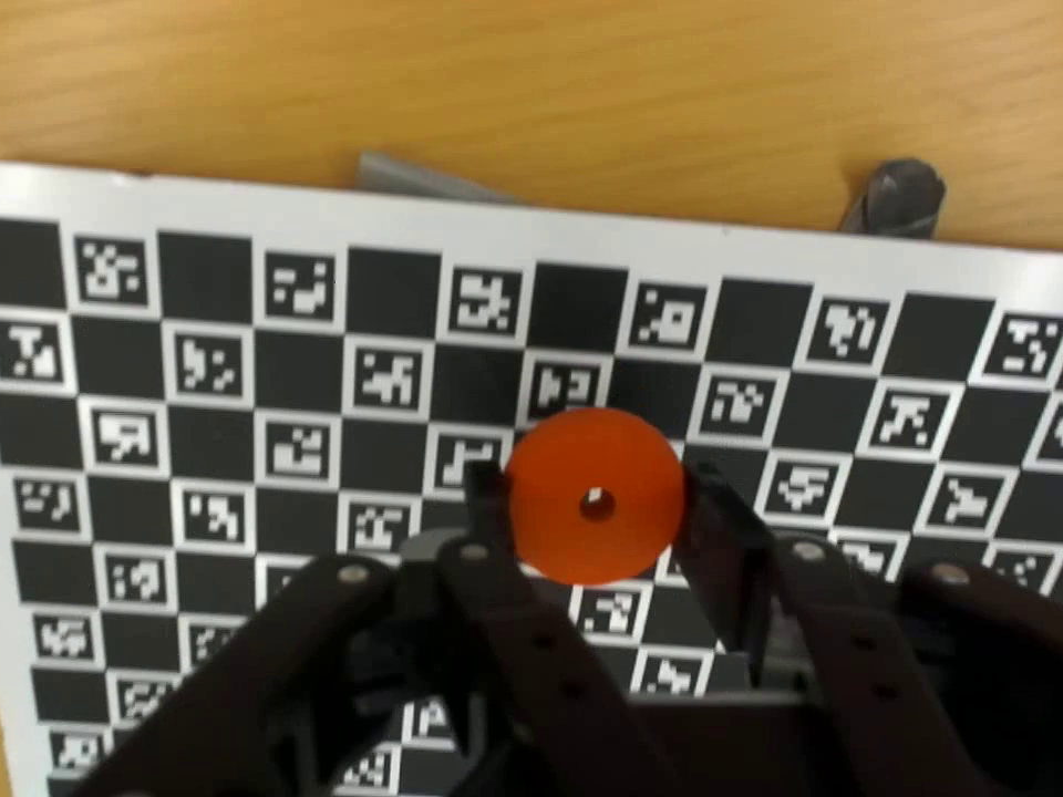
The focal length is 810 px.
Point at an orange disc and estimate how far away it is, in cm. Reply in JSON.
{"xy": [592, 468], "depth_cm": 15.4}
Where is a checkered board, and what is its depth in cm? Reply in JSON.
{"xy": [244, 355], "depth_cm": 18.0}
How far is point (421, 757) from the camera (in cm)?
22.7
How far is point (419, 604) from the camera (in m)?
0.120
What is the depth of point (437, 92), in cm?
17.9
